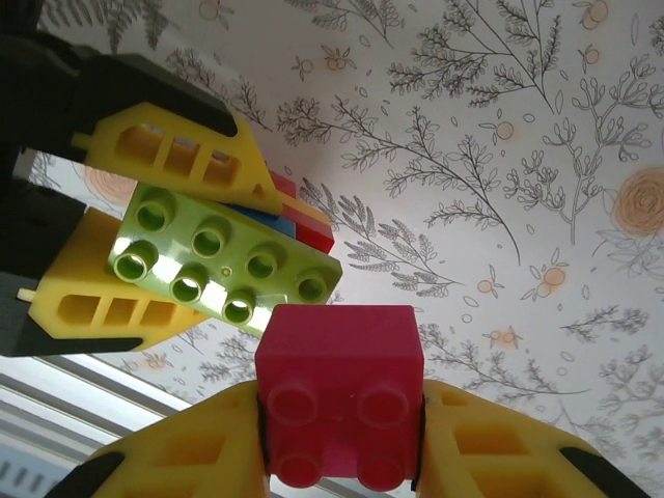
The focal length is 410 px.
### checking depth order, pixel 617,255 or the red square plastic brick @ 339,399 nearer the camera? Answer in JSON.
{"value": "red square plastic brick @ 339,399"}

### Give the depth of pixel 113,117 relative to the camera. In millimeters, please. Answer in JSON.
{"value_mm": 93}

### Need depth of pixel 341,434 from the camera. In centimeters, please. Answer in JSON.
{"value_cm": 7.9}

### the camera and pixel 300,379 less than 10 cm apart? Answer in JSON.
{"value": true}

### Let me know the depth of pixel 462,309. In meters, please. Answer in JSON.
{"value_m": 0.246}

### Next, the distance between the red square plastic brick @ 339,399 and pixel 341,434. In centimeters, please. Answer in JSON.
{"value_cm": 0.8}

